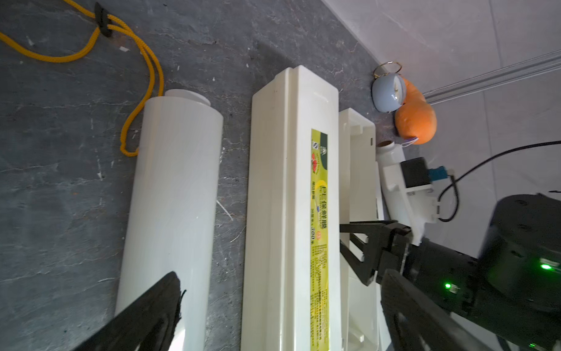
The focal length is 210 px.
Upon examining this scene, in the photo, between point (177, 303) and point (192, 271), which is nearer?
point (177, 303)

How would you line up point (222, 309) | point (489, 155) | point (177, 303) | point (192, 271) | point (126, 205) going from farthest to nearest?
point (489, 155) > point (222, 309) > point (126, 205) > point (192, 271) > point (177, 303)

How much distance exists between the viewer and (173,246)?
0.155 metres

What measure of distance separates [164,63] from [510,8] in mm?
704

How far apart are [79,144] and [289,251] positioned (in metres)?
0.195

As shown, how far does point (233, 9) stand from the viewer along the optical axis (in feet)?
0.883

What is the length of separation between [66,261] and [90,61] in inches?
6.06

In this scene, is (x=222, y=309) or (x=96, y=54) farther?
(x=222, y=309)

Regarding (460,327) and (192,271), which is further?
(192,271)

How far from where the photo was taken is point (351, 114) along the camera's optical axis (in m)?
0.315

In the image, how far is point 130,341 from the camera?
67 mm

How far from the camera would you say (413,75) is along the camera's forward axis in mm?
664

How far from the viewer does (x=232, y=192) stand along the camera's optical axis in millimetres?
252

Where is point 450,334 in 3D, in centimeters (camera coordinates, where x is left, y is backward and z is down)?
(-5.0, -6.2, 4.4)

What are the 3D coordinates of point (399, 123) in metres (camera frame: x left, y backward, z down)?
(-0.337, -0.576, -0.139)

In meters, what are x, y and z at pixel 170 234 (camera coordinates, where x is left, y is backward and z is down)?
(0.082, -0.155, 0.041)

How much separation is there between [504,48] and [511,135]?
0.765ft

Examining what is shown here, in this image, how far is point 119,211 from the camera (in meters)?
0.182

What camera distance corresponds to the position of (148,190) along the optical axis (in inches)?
6.02

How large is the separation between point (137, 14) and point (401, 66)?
27.03 inches

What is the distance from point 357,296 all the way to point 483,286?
0.610 feet

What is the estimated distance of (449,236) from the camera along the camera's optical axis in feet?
2.214

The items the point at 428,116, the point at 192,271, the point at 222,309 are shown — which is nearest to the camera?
the point at 192,271
